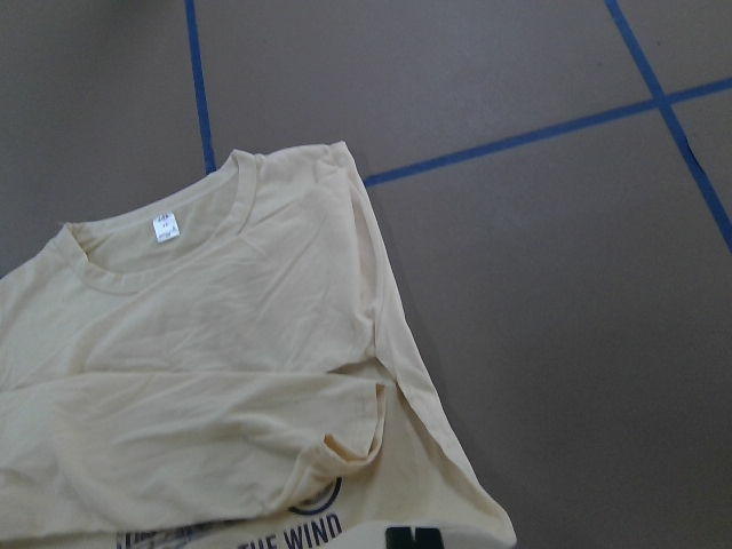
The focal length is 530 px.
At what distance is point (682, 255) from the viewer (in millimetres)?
396

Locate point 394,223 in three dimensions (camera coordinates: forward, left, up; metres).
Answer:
(0.443, -0.022, 0.041)

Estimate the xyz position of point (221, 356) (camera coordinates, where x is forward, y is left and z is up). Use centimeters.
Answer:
(42.4, 11.7, -6.7)

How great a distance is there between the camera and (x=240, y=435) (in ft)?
1.31

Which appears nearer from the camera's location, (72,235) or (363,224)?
(363,224)

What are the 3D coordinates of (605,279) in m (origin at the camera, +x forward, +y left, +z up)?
(0.399, -0.180, -0.005)

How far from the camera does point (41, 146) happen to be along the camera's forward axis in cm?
53.5

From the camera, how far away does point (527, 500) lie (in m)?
0.36

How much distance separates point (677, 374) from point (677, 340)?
0.03 m

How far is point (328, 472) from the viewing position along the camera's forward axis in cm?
38.1

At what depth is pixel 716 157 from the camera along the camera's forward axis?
0.42 metres

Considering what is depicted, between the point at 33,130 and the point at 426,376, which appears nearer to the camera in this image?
the point at 426,376

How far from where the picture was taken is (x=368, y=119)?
1.581 feet

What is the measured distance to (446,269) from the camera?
422 mm

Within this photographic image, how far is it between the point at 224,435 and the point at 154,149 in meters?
0.28

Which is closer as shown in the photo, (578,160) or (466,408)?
(466,408)

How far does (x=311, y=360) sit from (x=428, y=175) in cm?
18.4

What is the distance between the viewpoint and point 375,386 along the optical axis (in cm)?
39.8

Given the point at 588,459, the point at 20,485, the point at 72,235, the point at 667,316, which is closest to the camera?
the point at 588,459

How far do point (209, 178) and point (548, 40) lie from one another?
1.092ft

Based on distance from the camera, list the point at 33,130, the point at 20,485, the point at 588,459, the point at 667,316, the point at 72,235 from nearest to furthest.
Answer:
the point at 588,459 → the point at 667,316 → the point at 20,485 → the point at 72,235 → the point at 33,130

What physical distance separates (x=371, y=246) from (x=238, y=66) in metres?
0.24

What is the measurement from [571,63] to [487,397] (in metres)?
0.30
